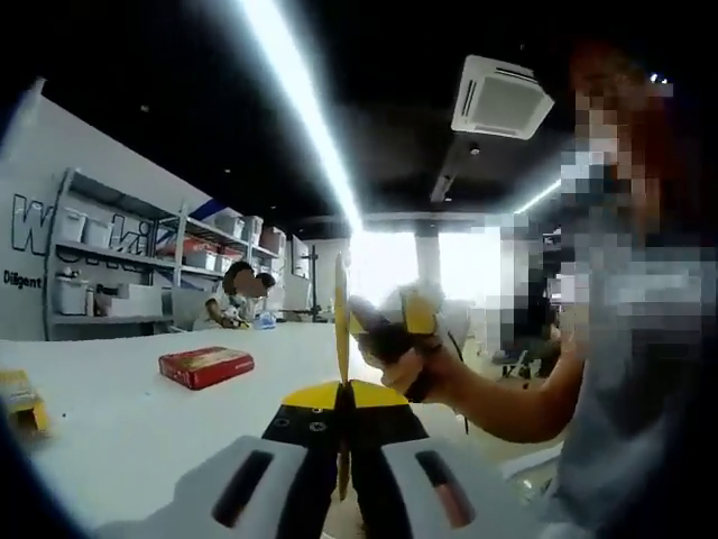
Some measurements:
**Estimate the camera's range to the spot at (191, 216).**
~290.2 cm

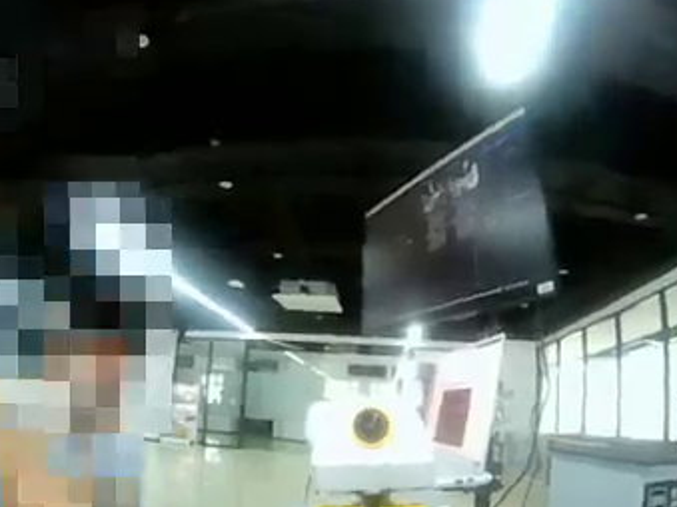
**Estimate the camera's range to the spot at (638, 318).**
~402.8 cm

